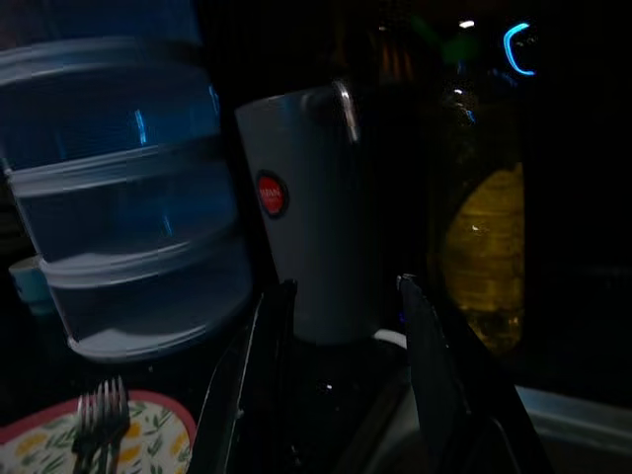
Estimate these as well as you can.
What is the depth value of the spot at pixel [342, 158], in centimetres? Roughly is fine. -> 35 centimetres
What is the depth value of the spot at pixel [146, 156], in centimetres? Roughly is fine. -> 40 centimetres
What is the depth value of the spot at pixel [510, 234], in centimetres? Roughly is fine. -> 33 centimetres
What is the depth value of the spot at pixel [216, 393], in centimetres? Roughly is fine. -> 7 centimetres
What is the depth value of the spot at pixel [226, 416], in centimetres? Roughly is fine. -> 6 centimetres
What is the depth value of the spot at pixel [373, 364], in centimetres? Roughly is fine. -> 36 centimetres
